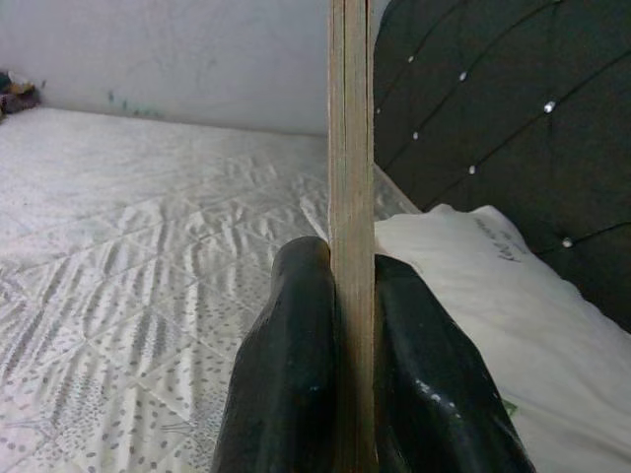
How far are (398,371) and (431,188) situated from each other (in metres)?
1.003

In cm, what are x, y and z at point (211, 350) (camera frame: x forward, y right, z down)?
(55.1, -14.5, 15.6)

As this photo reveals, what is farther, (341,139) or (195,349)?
(195,349)

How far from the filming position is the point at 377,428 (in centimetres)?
7.1

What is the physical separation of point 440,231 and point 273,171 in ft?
1.931

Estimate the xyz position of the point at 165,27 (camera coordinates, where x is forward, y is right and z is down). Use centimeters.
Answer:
(120.4, -45.7, -63.0)

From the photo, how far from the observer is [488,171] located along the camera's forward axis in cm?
83.2

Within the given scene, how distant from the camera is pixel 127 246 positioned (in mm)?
716

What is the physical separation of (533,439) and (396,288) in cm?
39.0

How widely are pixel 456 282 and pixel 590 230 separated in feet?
0.869

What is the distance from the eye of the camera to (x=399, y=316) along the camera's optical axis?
6.9cm

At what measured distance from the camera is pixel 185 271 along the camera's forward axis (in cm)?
68.6

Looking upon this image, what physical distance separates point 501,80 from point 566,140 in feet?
0.693

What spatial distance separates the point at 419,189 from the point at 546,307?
61.6cm

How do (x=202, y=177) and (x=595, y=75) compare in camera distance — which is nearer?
(x=595, y=75)

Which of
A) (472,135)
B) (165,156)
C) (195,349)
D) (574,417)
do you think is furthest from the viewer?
(165,156)

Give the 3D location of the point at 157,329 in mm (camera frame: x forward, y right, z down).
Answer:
(564, -225, 131)

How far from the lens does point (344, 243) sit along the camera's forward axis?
0.081m

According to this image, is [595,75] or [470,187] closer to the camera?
[595,75]

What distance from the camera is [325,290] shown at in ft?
0.245

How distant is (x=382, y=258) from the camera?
9.0 centimetres

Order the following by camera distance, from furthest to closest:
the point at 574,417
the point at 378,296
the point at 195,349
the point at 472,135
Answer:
the point at 472,135
the point at 195,349
the point at 574,417
the point at 378,296

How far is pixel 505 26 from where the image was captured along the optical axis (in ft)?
2.614
